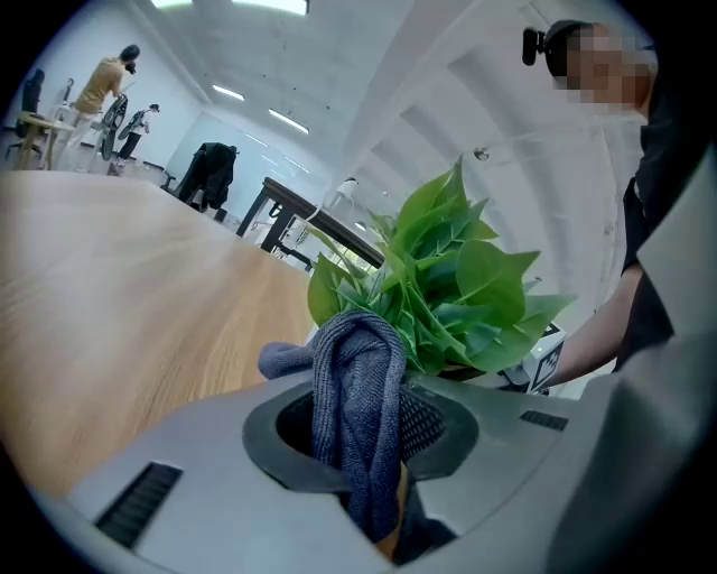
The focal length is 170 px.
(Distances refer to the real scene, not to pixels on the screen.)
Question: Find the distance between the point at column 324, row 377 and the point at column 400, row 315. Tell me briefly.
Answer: Roughly 0.2 feet in a straight line.

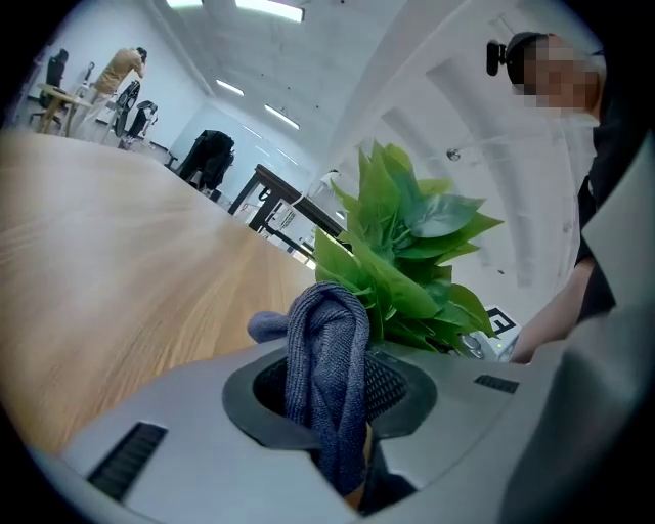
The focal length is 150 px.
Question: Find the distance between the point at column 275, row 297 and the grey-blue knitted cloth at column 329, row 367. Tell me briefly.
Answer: Roughly 0.9 feet in a straight line.

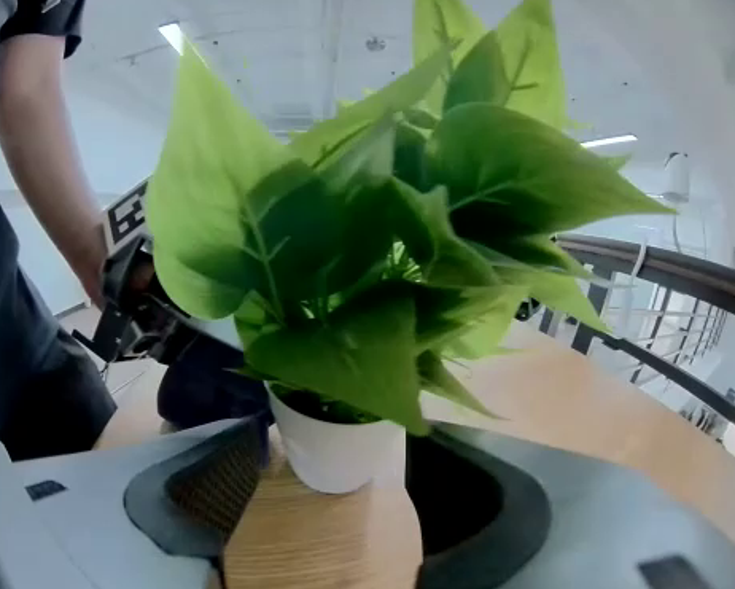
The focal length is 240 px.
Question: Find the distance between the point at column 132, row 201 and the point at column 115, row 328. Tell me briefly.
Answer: Roughly 0.4 feet in a straight line.

